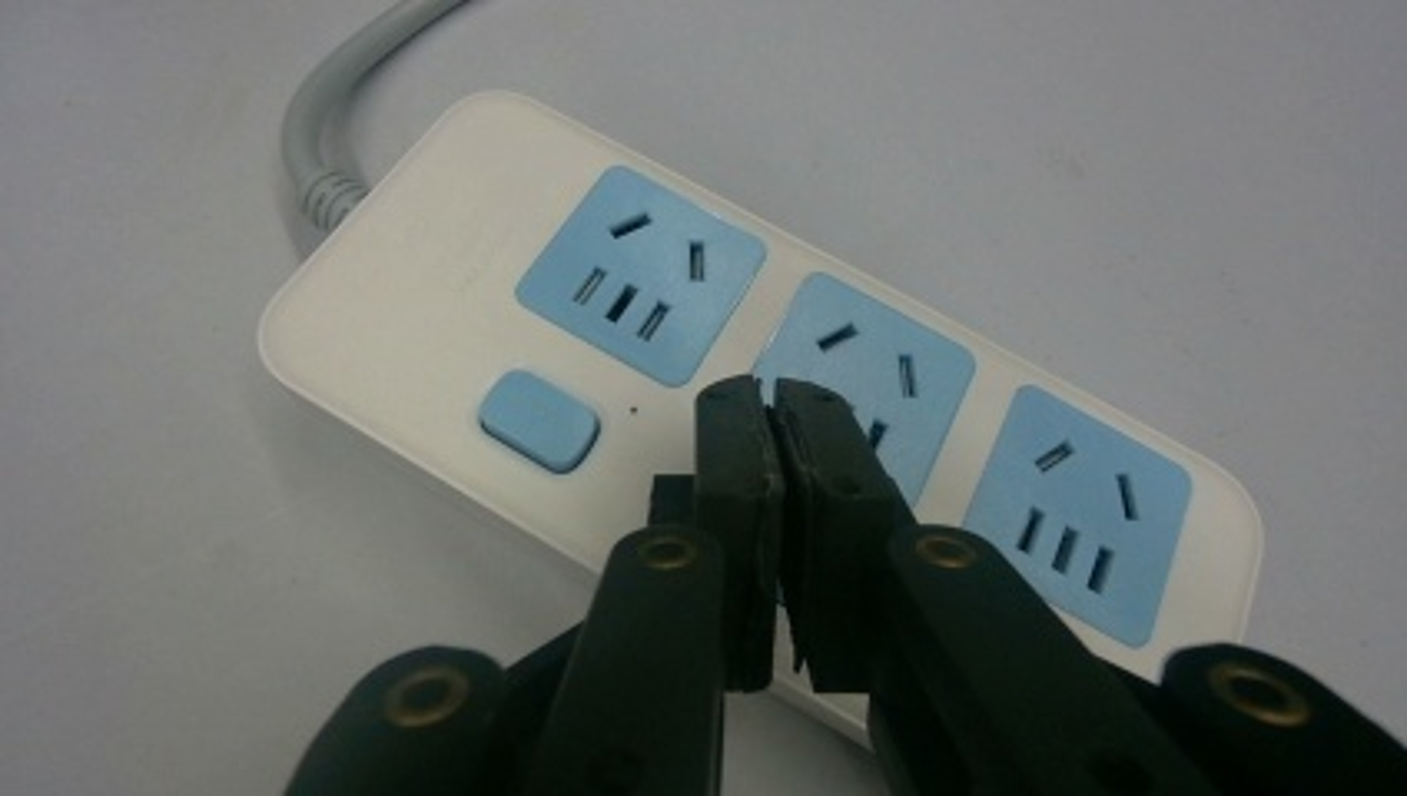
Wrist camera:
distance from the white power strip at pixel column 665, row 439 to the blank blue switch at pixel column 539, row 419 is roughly 2 centimetres
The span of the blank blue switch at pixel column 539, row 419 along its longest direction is 2 centimetres.
